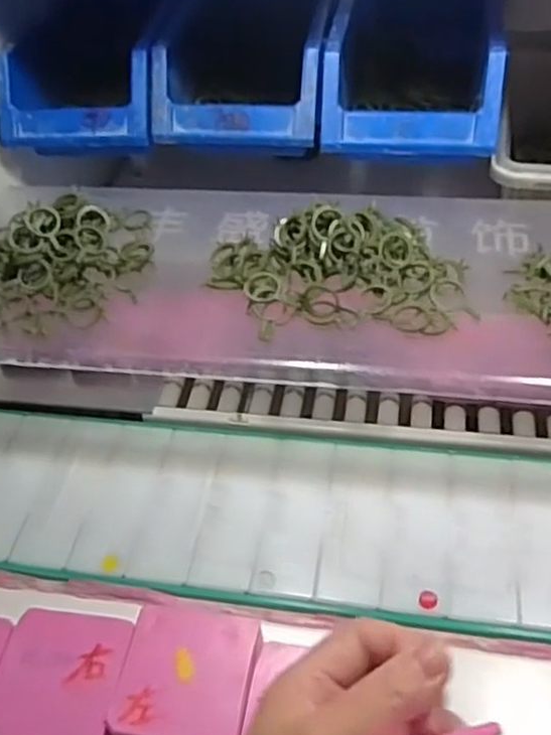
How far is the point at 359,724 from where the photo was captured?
0.839 ft

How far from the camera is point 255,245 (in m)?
0.47

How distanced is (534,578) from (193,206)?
0.33 metres

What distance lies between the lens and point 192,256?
1.665ft

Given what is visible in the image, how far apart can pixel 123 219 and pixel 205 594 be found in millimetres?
261

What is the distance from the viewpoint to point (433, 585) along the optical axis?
0.41 metres

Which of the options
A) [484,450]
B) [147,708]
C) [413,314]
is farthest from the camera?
[484,450]

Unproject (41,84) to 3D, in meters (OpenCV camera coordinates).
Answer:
(-0.187, -0.227, 0.585)

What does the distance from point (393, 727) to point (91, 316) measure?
0.30 meters

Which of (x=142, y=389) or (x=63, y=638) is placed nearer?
(x=63, y=638)

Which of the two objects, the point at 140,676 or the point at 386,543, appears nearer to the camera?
the point at 140,676

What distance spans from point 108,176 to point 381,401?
0.40m

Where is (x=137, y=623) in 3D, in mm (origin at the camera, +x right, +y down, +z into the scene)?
(-75, 140, 395)

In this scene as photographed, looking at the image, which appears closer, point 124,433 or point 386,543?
point 386,543

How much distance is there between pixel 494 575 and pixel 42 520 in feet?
0.92

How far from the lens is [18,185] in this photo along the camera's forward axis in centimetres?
58.6

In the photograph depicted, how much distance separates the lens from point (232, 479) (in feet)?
1.55

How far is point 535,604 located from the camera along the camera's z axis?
40.0 centimetres

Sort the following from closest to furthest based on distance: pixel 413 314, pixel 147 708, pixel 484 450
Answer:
pixel 147 708
pixel 413 314
pixel 484 450

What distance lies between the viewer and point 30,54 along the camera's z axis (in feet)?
1.87

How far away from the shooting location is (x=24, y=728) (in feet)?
1.20

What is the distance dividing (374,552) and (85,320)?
0.744ft

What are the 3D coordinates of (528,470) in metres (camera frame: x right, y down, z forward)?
(0.161, 0.066, 0.457)
